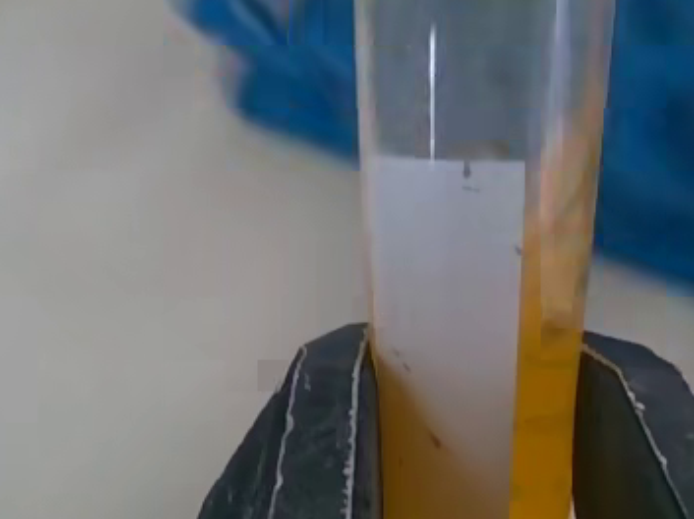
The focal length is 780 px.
Let me know the depth of the yellow green-capped test tube at pixel (x=478, y=284). Give it in centimetres. Tell me briefly. About 7.4cm.
Let me know the depth of the spot at (x=457, y=50). Give it in centimetres. Tell me briefly. About 7.0cm.
Let me know the depth of the spot at (x=472, y=370). Give it in centimetres. Tell me briefly. About 7.6cm.
Let me know the depth of the spot at (x=311, y=433). Give it in centimetres. Tell me briefly. About 7.0cm.
Let me know the depth of the spot at (x=398, y=140). Give it in centimetres. Tell me briefly. About 7.5cm.
Let me know the depth of the spot at (x=543, y=201). Give it in centimetres. Tell me briefly. About 7.3cm.
Measure the straight-line distance from the yellow green-capped test tube at pixel (x=478, y=284) to the spot at (x=577, y=325). Give it in centimetres. Answer in a sentence. It comes to 1.4cm.
How far does the spot at (x=549, y=402) lie from the point of view of this shot? Give it in centimetres. Tell me briefly. Looks like 8.0cm.
